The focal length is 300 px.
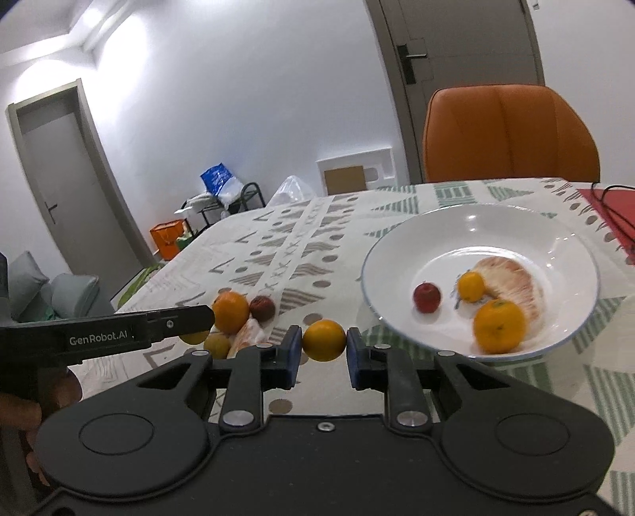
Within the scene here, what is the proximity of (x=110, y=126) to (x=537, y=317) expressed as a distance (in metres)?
3.066

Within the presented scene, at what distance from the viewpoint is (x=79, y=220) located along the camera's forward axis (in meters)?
1.870

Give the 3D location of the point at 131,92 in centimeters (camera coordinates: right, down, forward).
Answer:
(-161.0, -139.8, 174.6)

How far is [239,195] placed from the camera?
189.6cm

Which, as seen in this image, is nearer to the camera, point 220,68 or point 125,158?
point 220,68

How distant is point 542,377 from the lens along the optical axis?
0.498ft

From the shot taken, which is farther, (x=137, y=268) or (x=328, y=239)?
(x=137, y=268)

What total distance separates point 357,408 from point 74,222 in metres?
2.753

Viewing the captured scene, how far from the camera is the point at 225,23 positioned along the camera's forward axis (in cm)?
133.6

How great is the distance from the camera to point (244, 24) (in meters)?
1.326

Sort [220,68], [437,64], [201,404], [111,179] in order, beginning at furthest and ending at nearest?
1. [111,179]
2. [220,68]
3. [437,64]
4. [201,404]

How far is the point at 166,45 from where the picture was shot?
4.836 ft

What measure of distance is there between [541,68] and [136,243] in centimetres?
338.1

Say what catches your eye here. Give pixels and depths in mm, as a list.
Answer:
- white bowl [397, 254]: 281 mm
- small yellow-orange fruit [471, 286]: 218 mm
- small orange fruit [324, 340]: 123 mm
- red fruit [427, 297]: 227 mm

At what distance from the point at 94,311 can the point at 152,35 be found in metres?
1.980

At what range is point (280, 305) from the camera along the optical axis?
30.1 centimetres

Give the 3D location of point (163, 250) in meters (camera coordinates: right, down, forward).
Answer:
(-1.500, -0.110, 2.435)

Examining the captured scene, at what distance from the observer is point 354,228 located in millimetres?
391
